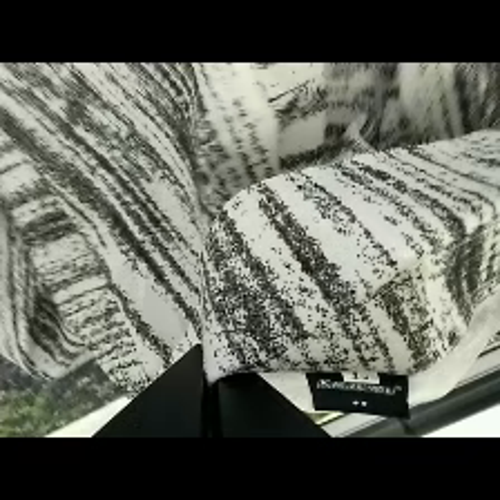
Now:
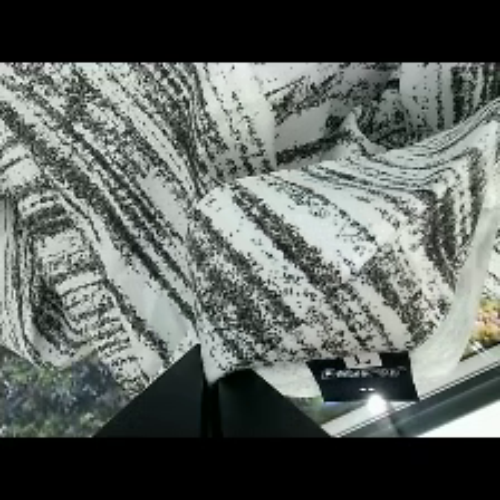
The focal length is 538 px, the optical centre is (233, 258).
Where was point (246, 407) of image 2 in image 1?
on the gripper
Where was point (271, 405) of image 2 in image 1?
on the gripper
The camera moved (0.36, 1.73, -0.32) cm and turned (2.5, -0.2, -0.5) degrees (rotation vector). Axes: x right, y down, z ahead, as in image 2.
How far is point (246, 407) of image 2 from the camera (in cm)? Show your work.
Match in image 1: it moves with the camera, so can't triangulate
Depth ≈ 11.1 cm
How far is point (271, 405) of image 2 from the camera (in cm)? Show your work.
Match in image 1: it moves with the camera, so can't triangulate
Depth ≈ 11.2 cm
